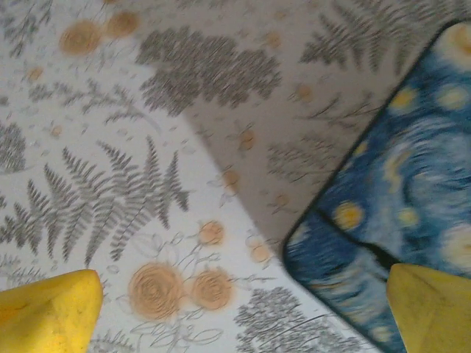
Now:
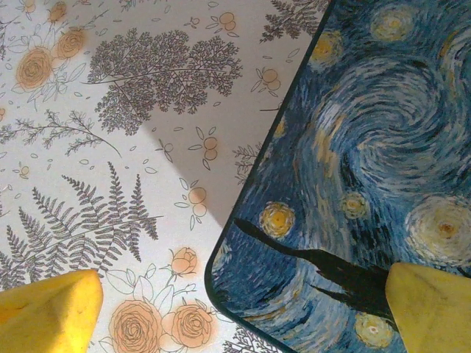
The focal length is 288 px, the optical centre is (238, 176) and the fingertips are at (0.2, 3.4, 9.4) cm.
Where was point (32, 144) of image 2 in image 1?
[68, 107]
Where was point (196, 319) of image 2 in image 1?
[216, 285]
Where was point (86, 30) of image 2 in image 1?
[139, 17]
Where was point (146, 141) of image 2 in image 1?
[187, 124]
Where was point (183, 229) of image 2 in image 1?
[213, 206]
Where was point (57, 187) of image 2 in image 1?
[90, 151]
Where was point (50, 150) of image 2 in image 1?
[87, 116]
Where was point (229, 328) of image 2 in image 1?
[246, 294]
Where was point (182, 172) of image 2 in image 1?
[217, 156]
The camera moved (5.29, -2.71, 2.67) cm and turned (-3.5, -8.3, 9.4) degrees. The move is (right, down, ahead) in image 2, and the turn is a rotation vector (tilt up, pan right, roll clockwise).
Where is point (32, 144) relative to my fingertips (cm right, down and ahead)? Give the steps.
Same point in image 1: (68, 107)
Lens distortion: small
Without the rotation = (68, 107) rotated by (3.5, 8.3, -9.4) degrees = (109, 118)
Disparity in x = 109 − 32 = 77 px
Pixels from centre = 109 − 238 = -129 px
Depth = (focal length × move right − pixels from centre × move ahead) / disparity = (288 × 5.29 − (-129) × 2.67) / 77 = (1523.52 − (-344.43)) / 77 = 1867.95 / 77 = 24.3 cm
Right of the camera ≈ -17.7 cm
Down from the camera ≈ -2.8 cm
Offset = (right, down, depth) − fingertips = (-17.7, -2.8, 24.3) − (0.2, 3.4, 9.4) = (-17.9, -6.2, 14.9) cm
Between the fingers? no
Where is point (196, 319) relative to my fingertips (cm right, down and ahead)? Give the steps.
Same point in image 1: (216, 285)
Lens distortion: small
Without the rotation = (216, 285) rotated by (3.5, 8.3, -9.4) degrees = (274, 264)
Disparity in x = 274 − 196 = 78 px
Pixels from centre = 274 − 238 = 36 px
Depth = (focal length × move right − pixels from centre × move ahead) / disparity = (288 × 5.29 − 36 × 2.67) / 78 = (1523.52 − 96.12) / 78 = 1427.4 / 78 = 18.3 cm
Right of the camera = (x − centre x) × depth / focal length = (196 − 238) × 18.3 / 288 = -2.7 cm
Down from the camera = (y − centre y) × depth / focal length = (319 − 176) × 18.3 / 288 = 9.1 cm
Offset = (right, down, depth) − fingertips = (-2.7, 9.1, 18.3) − (0.2, 3.4, 9.4) = (-2.9, 5.7, 8.9) cm
Between the fingers? no
